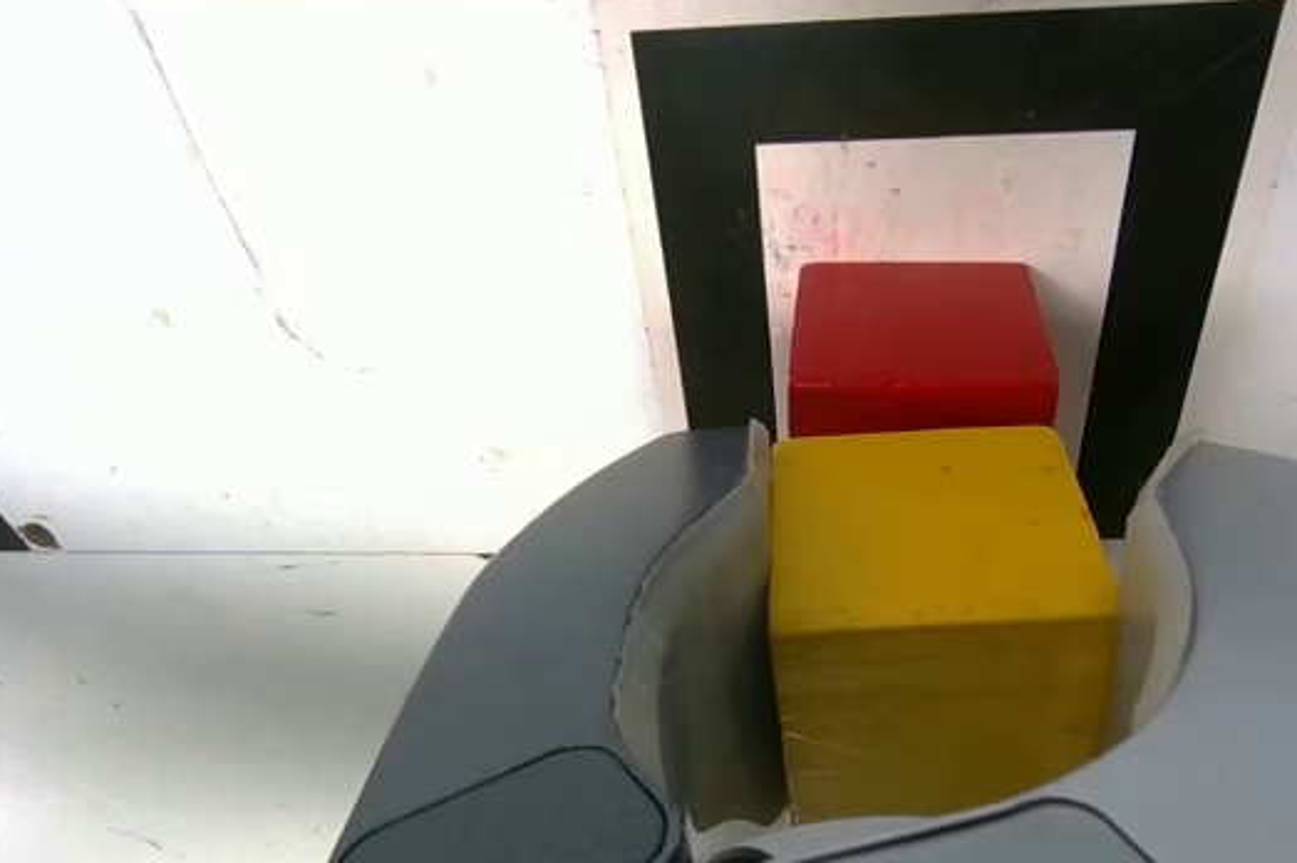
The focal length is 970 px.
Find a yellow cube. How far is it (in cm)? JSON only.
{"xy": [943, 593], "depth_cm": 11.0}
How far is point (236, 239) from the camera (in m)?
0.177
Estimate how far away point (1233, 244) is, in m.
0.165
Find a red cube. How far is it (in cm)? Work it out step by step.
Position in the image: (906, 345)
Edges: (792, 349), (1050, 349)
Apparent size = 1050 − 792 = 258 px
Physical size ≈ 4.0 cm
Depth = focal length × physical size ÷ apparent size = 970 × 4.0 ÷ 258 = 15.0 cm
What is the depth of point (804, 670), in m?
0.111
